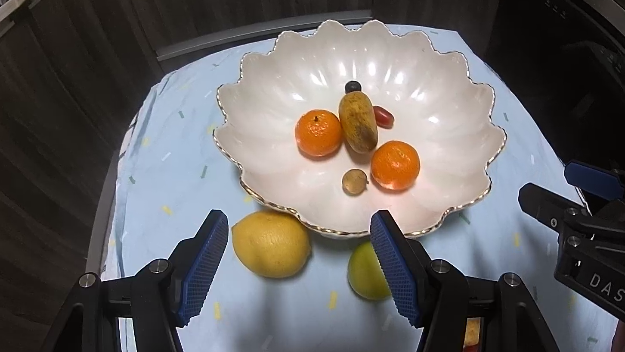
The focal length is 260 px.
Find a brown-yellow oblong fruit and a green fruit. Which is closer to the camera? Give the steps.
Brown-yellow oblong fruit: pixel (357, 122), depth ≈ 23.0 cm
Green fruit: pixel (365, 274), depth ≈ 16.5 cm
Comparison: 16.5 < 23.0
Answer: green fruit
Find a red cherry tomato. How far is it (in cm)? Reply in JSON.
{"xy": [383, 116], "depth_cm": 27.7}
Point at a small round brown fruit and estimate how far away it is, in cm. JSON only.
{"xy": [354, 181], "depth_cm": 22.7}
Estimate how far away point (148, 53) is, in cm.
59.7
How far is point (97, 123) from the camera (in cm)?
74.2
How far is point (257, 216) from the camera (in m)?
0.193
